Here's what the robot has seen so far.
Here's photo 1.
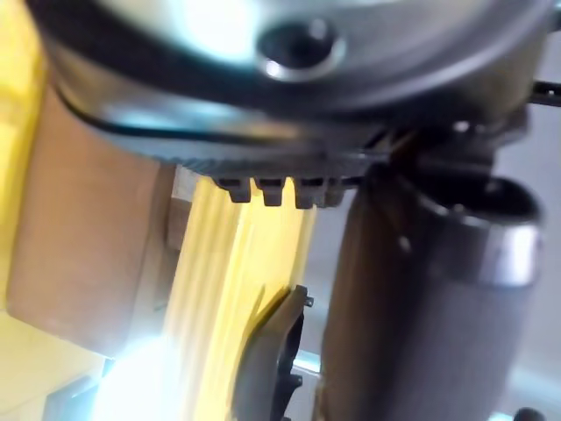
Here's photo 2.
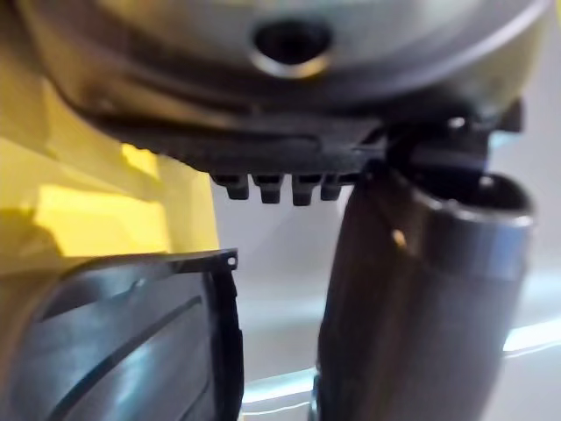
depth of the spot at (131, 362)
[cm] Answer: 11.3 centimetres
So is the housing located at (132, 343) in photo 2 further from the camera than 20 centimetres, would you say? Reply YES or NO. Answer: NO
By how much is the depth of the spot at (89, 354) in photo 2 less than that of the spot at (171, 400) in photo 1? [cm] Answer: 11.7 centimetres
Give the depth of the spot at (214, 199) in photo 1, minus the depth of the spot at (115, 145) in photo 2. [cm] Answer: 5.0 centimetres
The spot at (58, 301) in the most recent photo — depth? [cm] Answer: 6.3 centimetres
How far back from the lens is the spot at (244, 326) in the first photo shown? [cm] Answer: 27.6 centimetres
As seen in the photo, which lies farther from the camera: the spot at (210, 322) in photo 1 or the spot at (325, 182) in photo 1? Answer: the spot at (210, 322) in photo 1
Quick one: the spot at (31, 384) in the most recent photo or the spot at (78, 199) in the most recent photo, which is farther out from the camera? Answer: the spot at (78, 199) in the most recent photo
